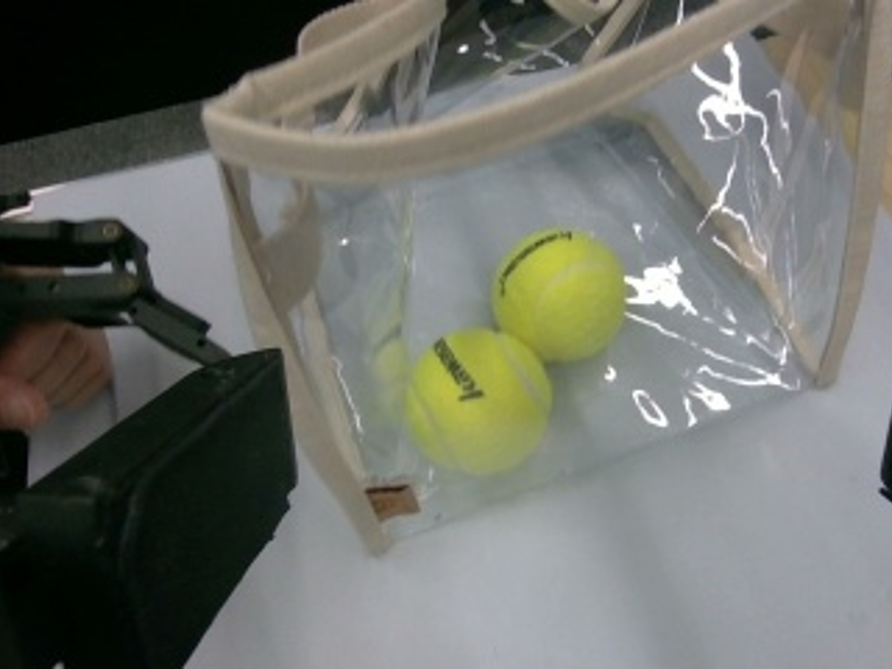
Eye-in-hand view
- Width of the yellow-green tennis ball at column 480, row 386 please.
- 62 mm
- For this image, determine the depth of the bag at column 656, row 129.
- 400 mm
- camera to the yellow-green tennis ball at column 480, row 386 distance pls
- 252 mm
